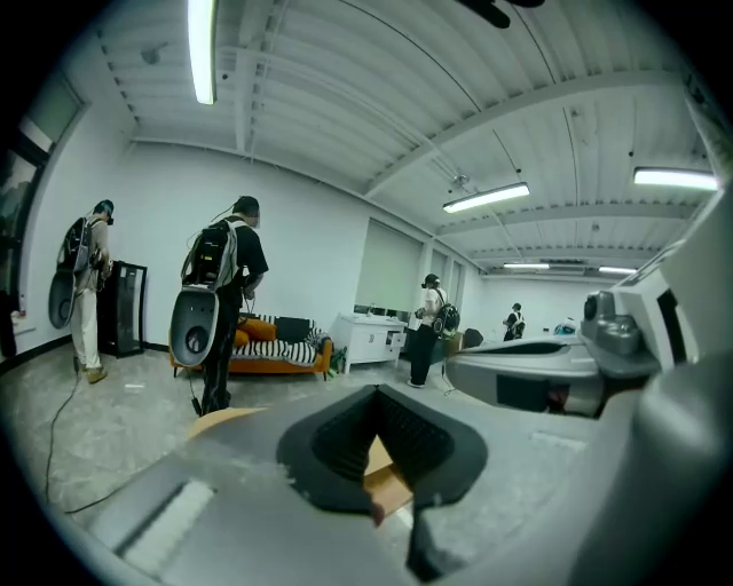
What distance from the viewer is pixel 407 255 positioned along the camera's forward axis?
11.984 feet

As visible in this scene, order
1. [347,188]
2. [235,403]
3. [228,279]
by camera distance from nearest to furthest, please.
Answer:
[228,279] < [235,403] < [347,188]

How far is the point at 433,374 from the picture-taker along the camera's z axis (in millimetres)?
2788

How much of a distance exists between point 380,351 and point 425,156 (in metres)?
2.710

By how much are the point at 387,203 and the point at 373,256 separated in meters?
1.019

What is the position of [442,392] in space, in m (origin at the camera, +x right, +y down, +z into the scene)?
(1.029, 1.374, 2.212)

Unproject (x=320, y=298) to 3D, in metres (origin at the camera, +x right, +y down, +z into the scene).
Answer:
(-0.781, 0.019, 2.585)

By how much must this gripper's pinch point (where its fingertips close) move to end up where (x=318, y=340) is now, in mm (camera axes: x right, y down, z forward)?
(-648, 483, 1932)

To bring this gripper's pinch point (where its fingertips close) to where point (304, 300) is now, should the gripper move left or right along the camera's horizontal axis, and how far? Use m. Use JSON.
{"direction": "left", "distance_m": 0.995}

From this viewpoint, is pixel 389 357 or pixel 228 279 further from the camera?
pixel 389 357

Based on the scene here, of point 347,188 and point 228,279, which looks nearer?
point 228,279

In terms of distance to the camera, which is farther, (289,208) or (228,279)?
(289,208)

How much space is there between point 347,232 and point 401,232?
128.6 cm

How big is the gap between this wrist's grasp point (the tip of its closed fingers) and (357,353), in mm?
2469

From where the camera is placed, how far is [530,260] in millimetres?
3448

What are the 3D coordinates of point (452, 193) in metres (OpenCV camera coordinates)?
(1.296, -1.638, 2.361)

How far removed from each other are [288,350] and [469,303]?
5069 mm

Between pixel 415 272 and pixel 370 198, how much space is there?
6.206 ft

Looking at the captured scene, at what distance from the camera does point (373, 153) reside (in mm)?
1874

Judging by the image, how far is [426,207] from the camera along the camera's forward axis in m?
2.942

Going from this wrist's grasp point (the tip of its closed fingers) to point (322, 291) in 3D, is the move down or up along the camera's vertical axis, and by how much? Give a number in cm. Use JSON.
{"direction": "up", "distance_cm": 14.0}

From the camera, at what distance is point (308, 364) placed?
1.813m

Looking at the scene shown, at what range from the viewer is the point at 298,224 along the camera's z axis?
231.3cm

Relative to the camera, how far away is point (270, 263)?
215.8 cm

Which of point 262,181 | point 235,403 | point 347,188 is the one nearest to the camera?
point 235,403

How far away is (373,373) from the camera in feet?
8.244

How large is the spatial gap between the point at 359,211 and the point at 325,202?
1.989 feet
